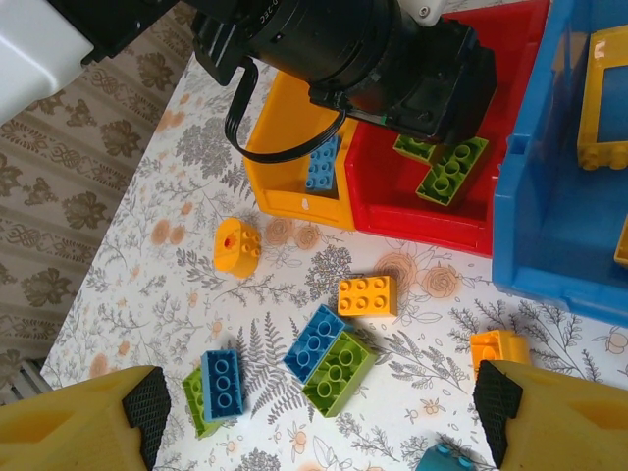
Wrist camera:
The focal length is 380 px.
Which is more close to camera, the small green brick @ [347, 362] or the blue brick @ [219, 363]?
The small green brick.
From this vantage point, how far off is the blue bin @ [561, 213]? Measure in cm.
Approximately 28.1 centimetres.
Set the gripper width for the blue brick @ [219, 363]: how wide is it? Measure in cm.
Approximately 3.6 centimetres.
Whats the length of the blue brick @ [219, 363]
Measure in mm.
Approximately 65 millimetres.
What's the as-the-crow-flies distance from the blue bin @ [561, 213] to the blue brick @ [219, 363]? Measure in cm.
Approximately 33.2 centimetres.
